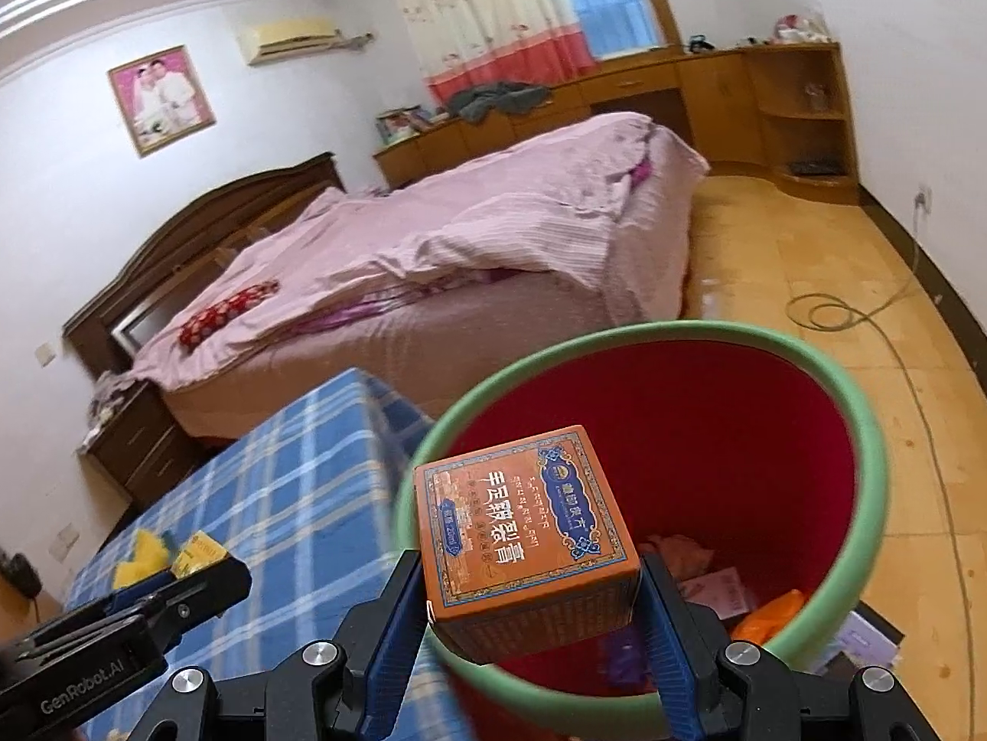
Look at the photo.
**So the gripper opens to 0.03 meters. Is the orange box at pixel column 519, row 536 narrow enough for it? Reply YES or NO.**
NO

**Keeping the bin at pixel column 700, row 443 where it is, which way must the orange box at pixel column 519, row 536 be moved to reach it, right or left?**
Right

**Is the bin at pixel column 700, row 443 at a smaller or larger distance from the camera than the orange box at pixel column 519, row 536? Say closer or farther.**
Farther

